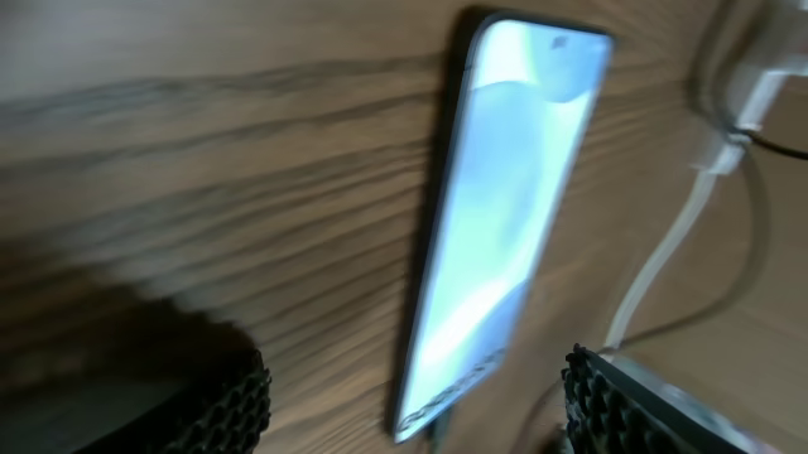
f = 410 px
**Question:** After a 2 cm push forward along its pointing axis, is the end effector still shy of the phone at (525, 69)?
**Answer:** Yep

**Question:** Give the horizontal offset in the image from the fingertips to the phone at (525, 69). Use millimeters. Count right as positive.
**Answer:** +32

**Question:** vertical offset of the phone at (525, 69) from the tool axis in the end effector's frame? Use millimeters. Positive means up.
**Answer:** +62

